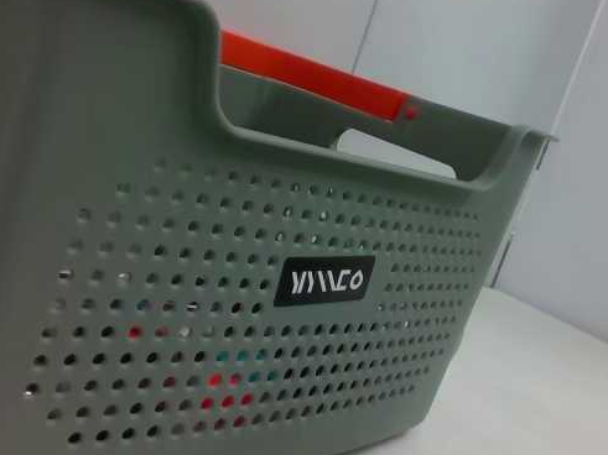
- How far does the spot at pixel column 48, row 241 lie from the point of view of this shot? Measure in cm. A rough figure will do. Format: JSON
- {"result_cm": 23}
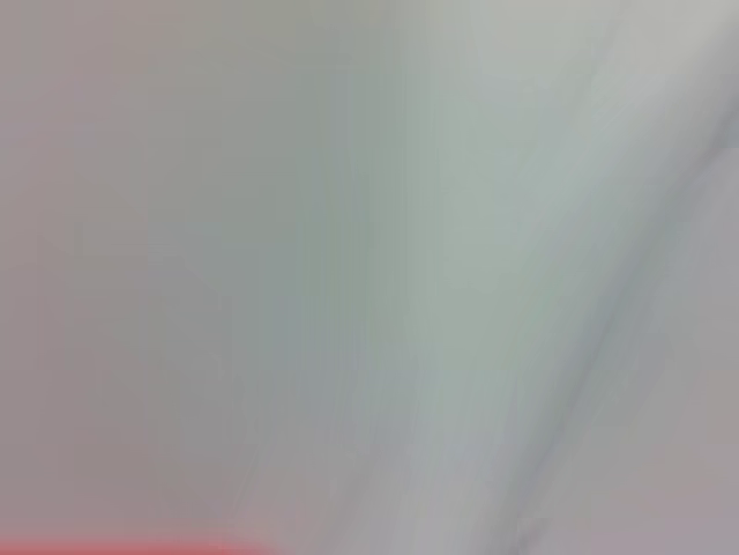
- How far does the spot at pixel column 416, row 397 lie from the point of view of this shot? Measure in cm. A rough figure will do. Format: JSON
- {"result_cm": 48}
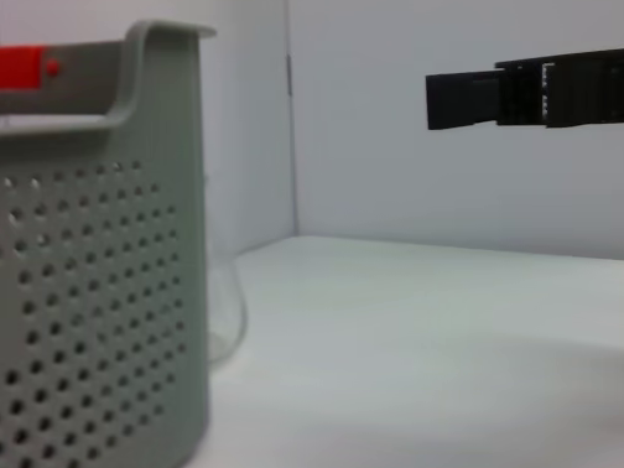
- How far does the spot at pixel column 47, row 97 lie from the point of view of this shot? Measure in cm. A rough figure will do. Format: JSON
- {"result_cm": 41}
